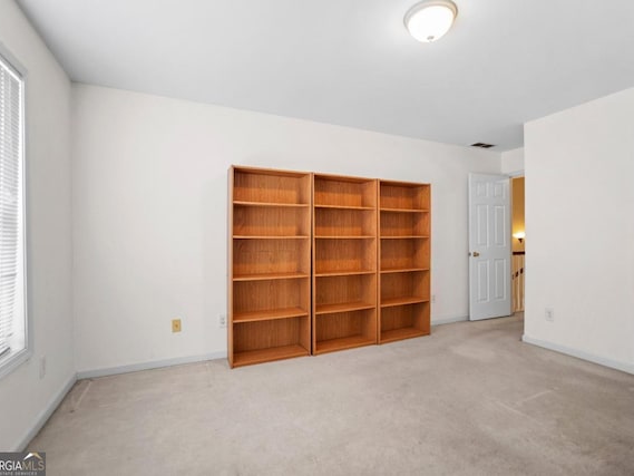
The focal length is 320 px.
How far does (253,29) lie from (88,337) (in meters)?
2.70

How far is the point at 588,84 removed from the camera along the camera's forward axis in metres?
2.61

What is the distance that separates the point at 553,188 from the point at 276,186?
2.89 metres

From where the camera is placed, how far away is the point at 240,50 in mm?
2259

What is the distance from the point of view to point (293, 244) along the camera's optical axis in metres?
3.40

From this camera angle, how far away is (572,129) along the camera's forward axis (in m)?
3.08

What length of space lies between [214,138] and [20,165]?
5.06 feet

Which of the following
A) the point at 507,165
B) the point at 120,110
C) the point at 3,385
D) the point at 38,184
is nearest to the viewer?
the point at 3,385

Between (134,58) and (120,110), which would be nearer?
(134,58)

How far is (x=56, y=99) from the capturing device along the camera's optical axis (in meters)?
2.39

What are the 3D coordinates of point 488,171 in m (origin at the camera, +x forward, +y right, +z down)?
(4.59, 2.53, -0.98)

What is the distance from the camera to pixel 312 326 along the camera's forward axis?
3.16 meters

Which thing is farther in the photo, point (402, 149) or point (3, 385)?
point (402, 149)

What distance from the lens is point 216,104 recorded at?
3145 mm

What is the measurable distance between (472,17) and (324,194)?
206 centimetres

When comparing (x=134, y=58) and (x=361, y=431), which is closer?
(x=361, y=431)

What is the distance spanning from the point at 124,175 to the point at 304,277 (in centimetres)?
184

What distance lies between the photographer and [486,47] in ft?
6.97

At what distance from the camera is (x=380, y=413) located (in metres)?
2.11

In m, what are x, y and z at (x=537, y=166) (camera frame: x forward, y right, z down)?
(3.40, 2.42, -0.78)

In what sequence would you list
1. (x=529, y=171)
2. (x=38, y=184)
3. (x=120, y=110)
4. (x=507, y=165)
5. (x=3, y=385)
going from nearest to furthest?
(x=3, y=385) < (x=38, y=184) < (x=120, y=110) < (x=529, y=171) < (x=507, y=165)

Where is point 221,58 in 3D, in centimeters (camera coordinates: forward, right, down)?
(236, -69, -131)

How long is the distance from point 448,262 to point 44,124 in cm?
431
